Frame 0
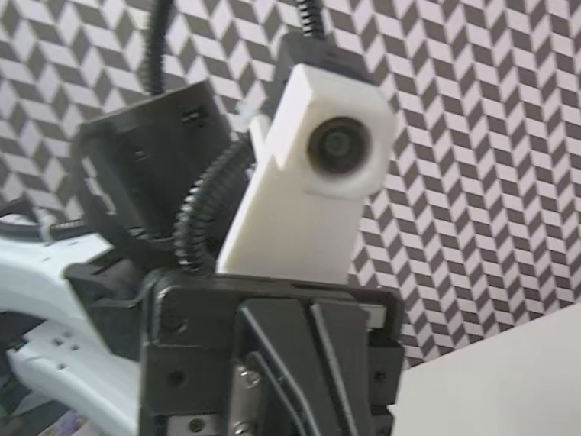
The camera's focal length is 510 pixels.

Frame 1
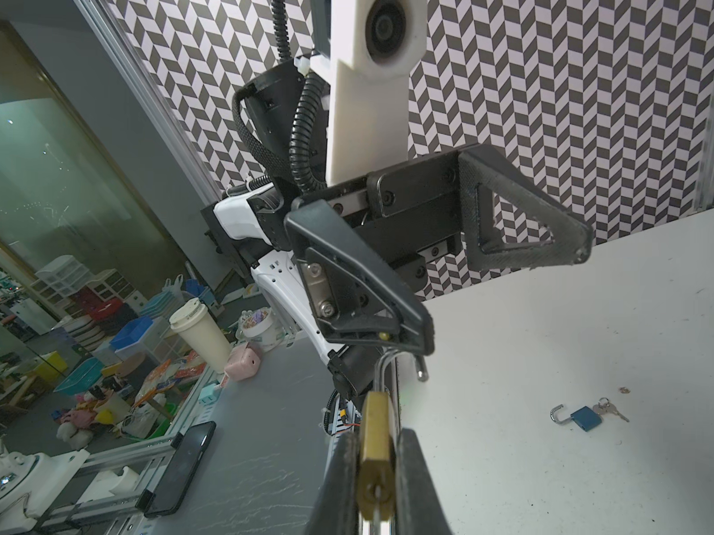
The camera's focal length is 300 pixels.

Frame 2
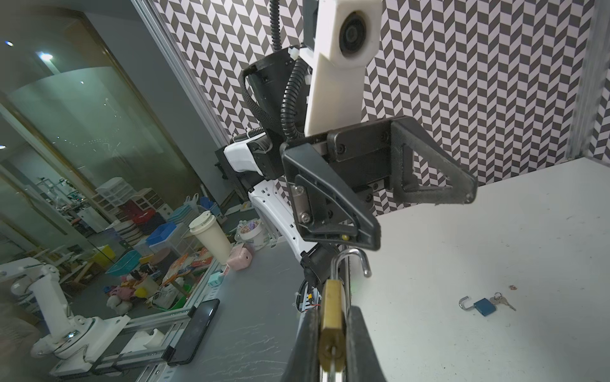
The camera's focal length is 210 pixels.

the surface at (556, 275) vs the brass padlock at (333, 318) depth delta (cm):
31.8
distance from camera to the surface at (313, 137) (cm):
16.3
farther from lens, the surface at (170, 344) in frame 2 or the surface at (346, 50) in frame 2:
surface at (170, 344) in frame 2
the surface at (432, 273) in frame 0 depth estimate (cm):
70.8
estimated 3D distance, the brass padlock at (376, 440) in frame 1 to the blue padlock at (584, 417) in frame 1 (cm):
44.2
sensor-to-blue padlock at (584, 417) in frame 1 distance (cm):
37.5
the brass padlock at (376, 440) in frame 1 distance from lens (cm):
8.1
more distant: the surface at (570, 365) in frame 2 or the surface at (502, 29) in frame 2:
surface at (502, 29) in frame 2
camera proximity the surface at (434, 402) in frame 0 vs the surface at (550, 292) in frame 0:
surface at (434, 402) in frame 0
